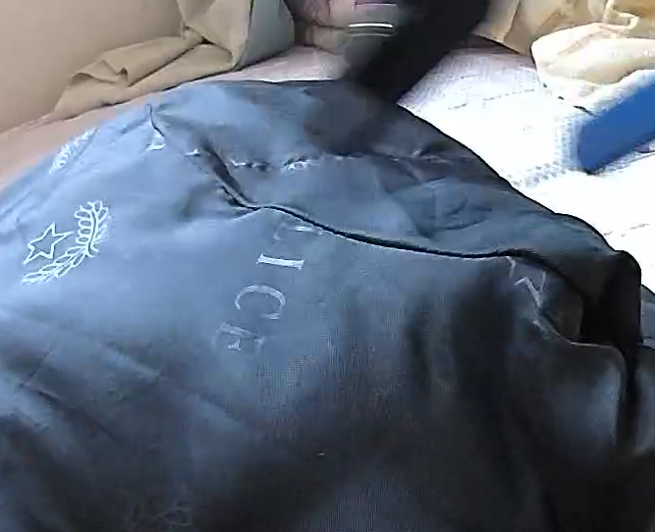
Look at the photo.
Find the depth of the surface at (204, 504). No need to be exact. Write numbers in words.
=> one hundred one millimetres
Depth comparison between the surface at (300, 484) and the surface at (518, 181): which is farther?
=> the surface at (518, 181)
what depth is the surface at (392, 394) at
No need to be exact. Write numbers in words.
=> one hundred two millimetres
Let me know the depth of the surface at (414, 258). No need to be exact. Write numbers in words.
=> one hundred fourteen millimetres
